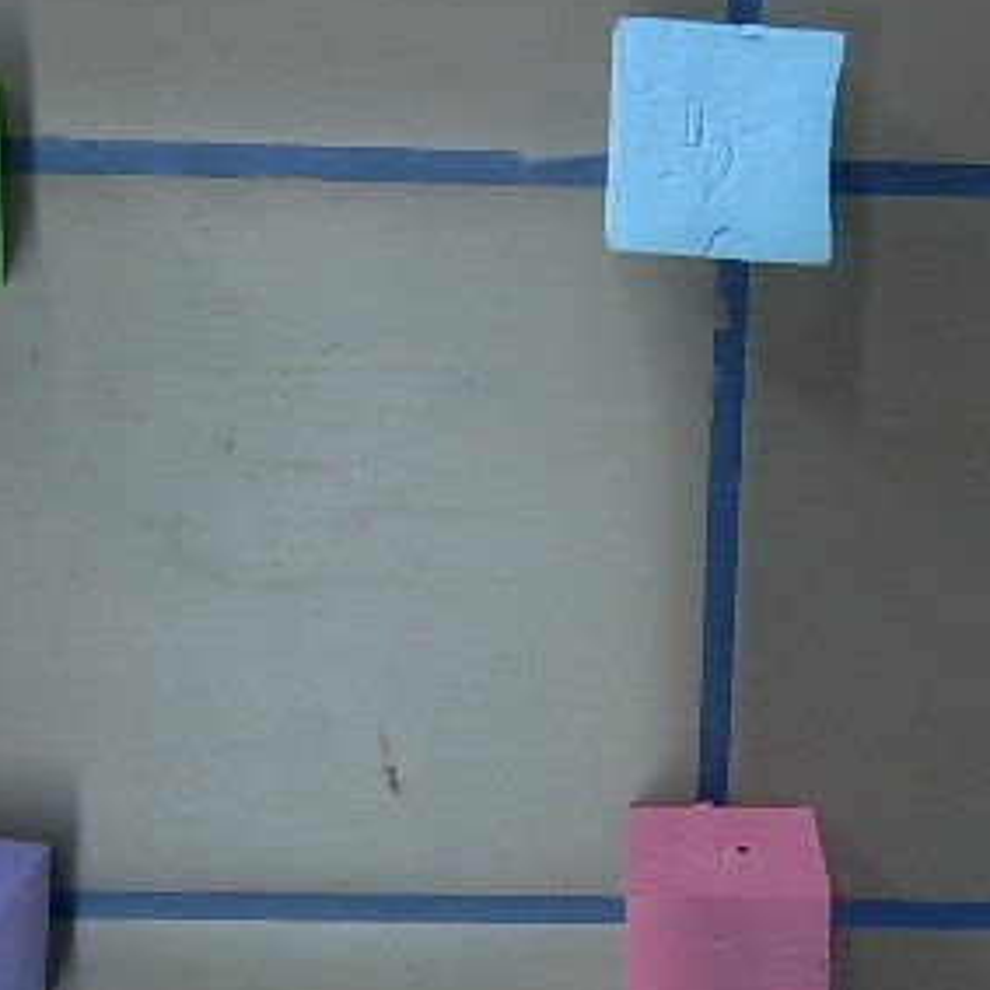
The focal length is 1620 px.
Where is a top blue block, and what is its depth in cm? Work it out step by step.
Position in the image: (722, 106)
Endpoints: (716, 255), (729, 25)
Size in pixels = sqrt((729 - 716)**2 + (255 - 25)**2) = 230 px
Physical size ~ 5.9 cm
Distance = focal length * physical size / size in pixels = 1620 * 5.9 / 230 = 41.6 cm
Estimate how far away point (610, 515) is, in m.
0.501
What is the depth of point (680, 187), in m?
0.422
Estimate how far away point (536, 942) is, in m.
0.531
